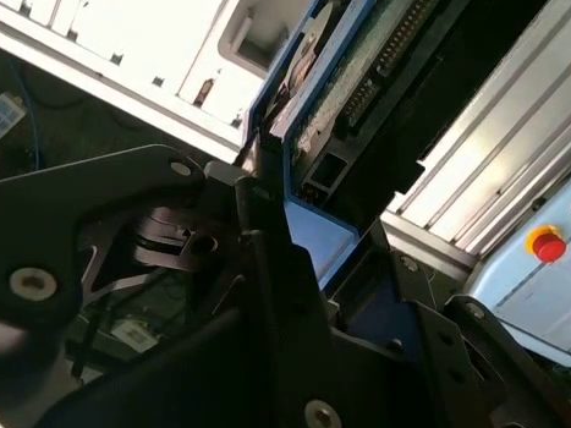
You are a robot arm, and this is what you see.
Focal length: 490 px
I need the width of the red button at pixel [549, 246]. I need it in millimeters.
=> 28 millimetres
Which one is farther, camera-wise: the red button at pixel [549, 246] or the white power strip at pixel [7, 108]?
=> the white power strip
